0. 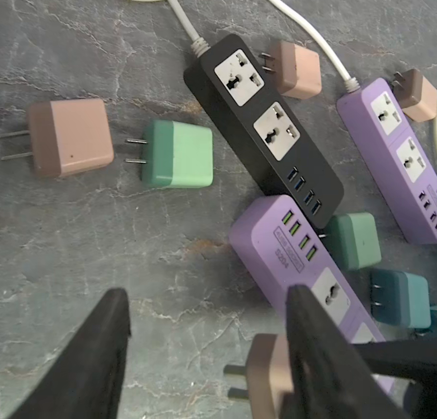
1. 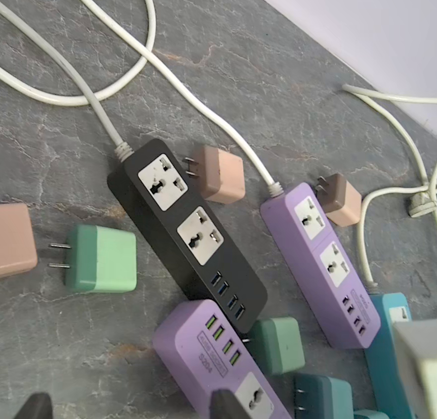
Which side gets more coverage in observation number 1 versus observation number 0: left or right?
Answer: right
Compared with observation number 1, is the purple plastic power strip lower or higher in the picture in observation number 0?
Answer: higher
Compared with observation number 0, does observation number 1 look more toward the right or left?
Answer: right
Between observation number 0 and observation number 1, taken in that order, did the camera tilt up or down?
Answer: up
